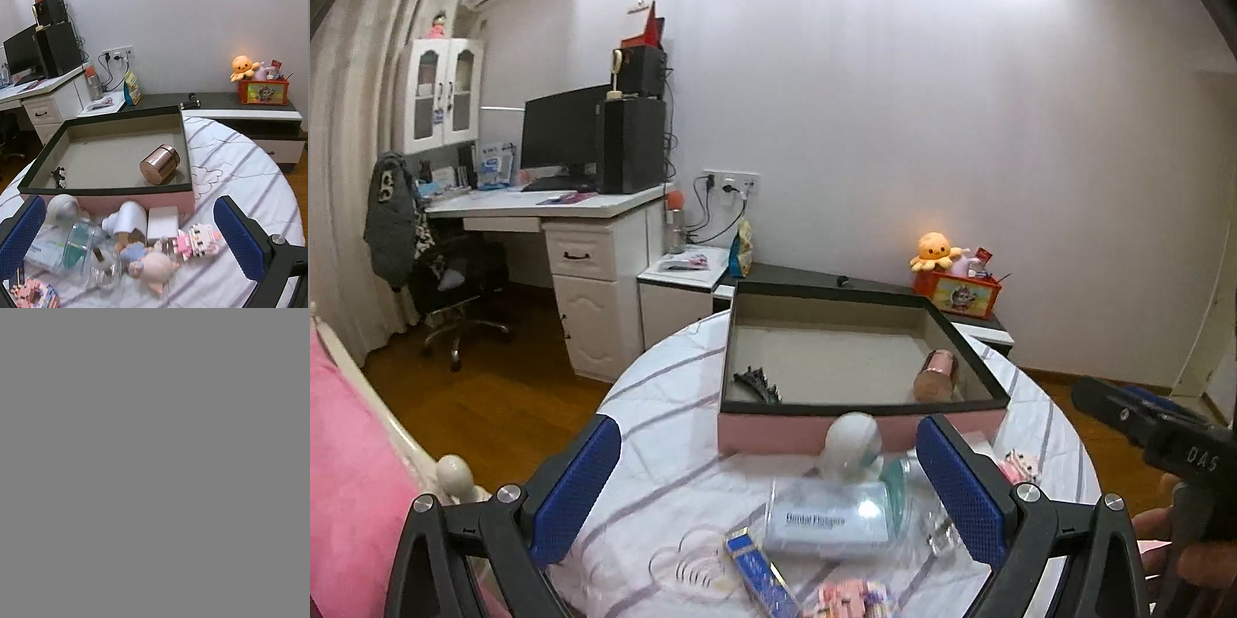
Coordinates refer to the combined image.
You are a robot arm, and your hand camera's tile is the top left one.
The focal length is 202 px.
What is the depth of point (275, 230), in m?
0.191
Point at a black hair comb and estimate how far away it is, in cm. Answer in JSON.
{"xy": [59, 175], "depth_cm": 37.9}
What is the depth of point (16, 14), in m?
1.438
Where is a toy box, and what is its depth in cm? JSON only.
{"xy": [263, 92], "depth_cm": 99.9}
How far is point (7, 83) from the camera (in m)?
1.894
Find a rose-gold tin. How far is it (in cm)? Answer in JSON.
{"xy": [160, 164], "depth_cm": 30.0}
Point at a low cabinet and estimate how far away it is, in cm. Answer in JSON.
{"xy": [240, 112], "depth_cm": 102.2}
